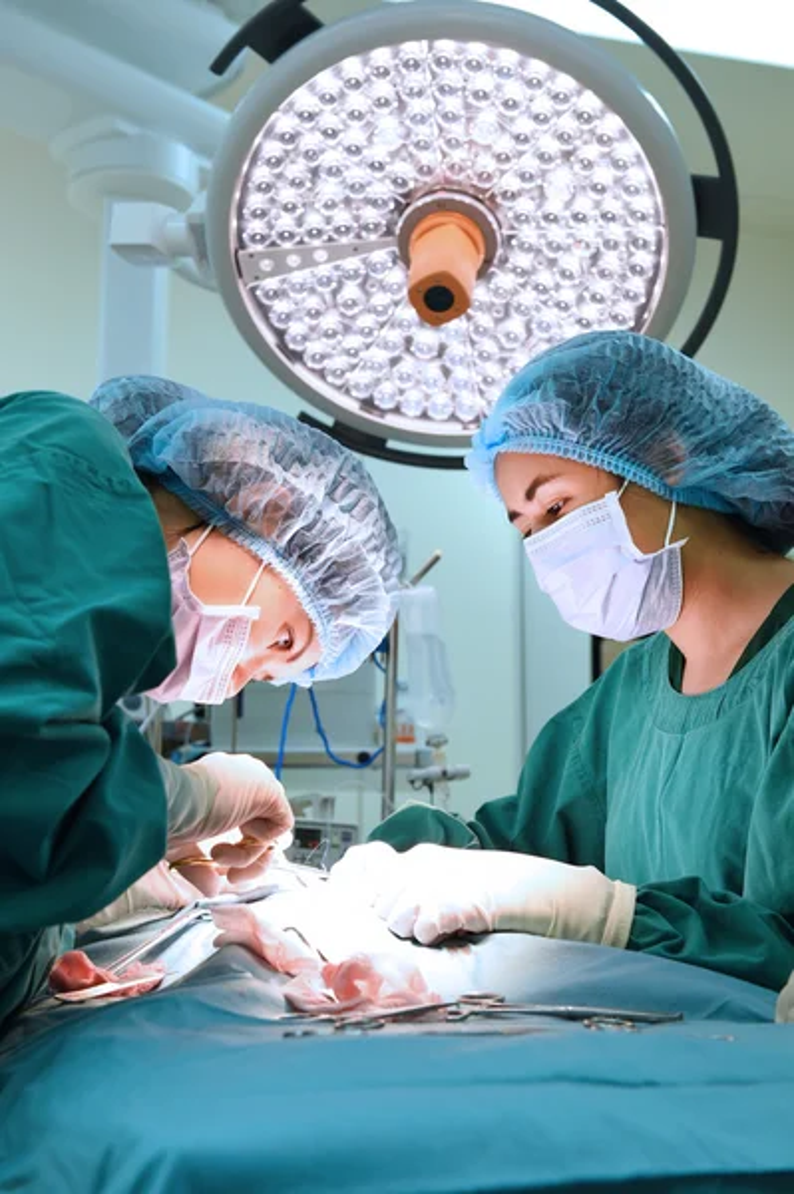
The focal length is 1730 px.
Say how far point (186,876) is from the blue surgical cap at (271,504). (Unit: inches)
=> 15.2
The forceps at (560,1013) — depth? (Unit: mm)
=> 1061
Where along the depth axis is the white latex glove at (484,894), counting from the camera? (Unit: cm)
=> 133.6
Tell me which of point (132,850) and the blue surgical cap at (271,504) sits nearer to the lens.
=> point (132,850)
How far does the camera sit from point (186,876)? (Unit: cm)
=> 158.3
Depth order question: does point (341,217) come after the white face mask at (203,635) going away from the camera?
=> No
